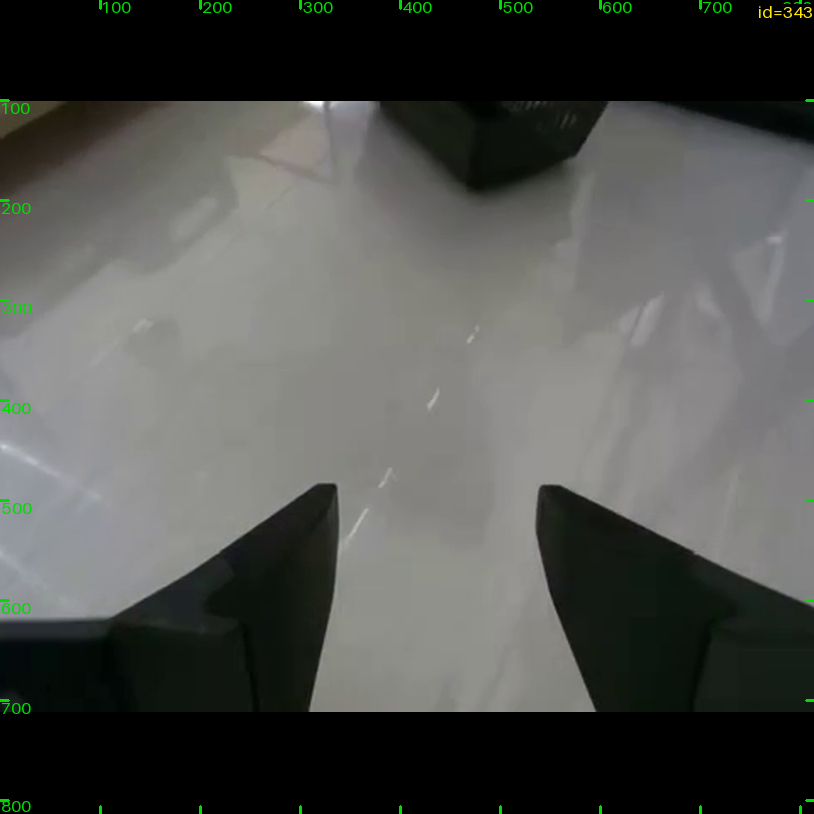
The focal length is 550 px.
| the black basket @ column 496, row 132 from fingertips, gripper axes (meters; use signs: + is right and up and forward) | 0.05, 0.10, 0.25 |
